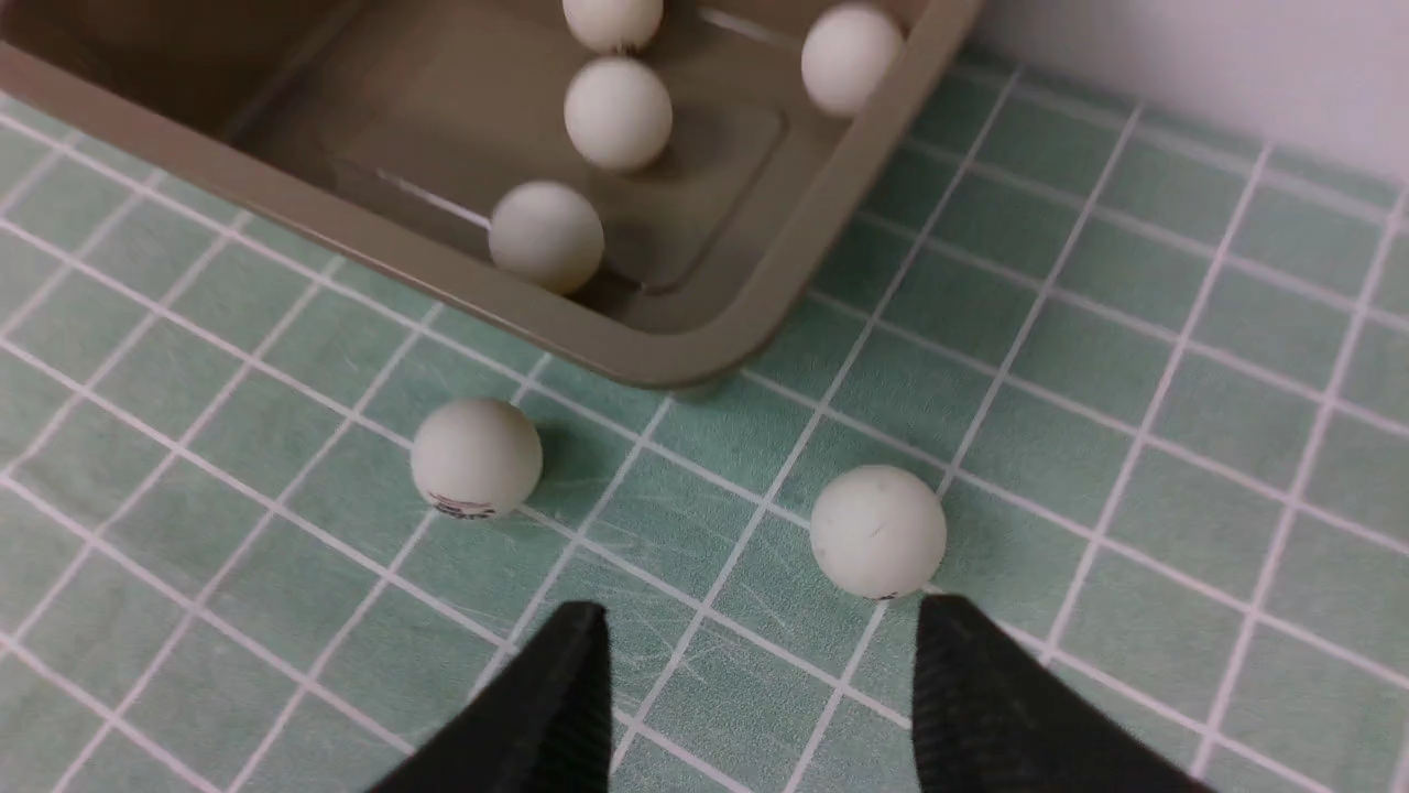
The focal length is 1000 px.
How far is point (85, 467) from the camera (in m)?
0.327
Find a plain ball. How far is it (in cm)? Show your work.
Location: (878, 532)
Edges: (811, 510), (942, 553)
Apparent size = √((942 - 811)² + (553 - 510)²) = 138 px
True size ≈ 3.6 cm
Distance from the camera = focal length × true size / apparent size = 1000 × 3.6 / 138 = 26.1 cm
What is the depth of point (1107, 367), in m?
0.305
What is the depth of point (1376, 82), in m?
0.329
